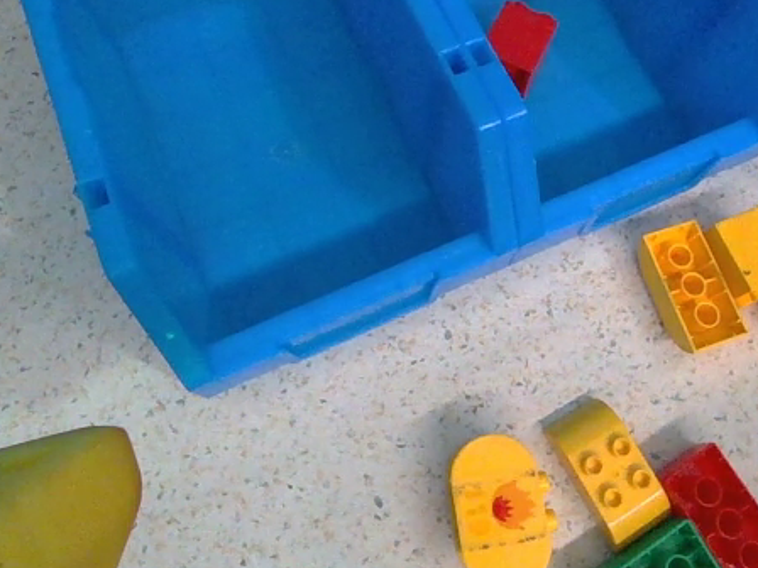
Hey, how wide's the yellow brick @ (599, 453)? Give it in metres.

0.034 metres

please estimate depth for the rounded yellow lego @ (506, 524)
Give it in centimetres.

27.8 centimetres

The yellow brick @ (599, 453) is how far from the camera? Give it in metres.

0.303 metres

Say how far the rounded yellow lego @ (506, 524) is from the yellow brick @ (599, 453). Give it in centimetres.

5.6 centimetres

